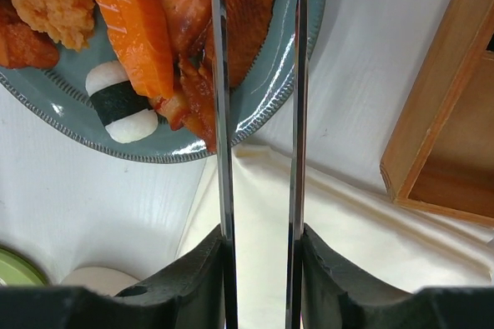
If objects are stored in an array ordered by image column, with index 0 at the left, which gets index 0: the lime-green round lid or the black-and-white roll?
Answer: The lime-green round lid.
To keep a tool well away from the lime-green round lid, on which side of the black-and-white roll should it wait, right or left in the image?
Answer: Right.
